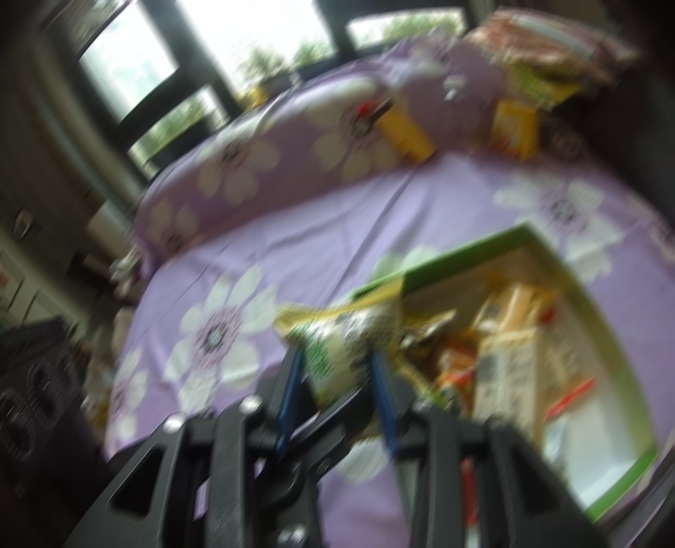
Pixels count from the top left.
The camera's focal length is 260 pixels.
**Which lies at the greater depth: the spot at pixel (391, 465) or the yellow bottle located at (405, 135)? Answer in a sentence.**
For the spot at pixel (391, 465) versus the yellow bottle located at (405, 135), the deeper object is the yellow bottle located at (405, 135).

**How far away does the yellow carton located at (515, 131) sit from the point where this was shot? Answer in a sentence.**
In camera coordinates, the yellow carton located at (515, 131) has a depth of 33.8 cm.

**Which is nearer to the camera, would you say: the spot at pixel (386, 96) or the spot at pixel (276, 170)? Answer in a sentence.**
Weighing the spot at pixel (386, 96) against the spot at pixel (276, 170) for camera distance, the nearer is the spot at pixel (386, 96).

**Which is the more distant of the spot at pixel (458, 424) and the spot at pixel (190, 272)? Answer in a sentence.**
Of the two, the spot at pixel (458, 424) and the spot at pixel (190, 272), the farther is the spot at pixel (190, 272).

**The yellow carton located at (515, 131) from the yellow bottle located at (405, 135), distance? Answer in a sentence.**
Between the yellow carton located at (515, 131) and the yellow bottle located at (405, 135), the distance is 22.6 cm.

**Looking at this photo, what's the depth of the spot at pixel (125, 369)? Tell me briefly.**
The spot at pixel (125, 369) sits 42.7 cm from the camera.

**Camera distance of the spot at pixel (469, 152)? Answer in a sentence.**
The spot at pixel (469, 152) lies at roughly 41.9 cm from the camera.

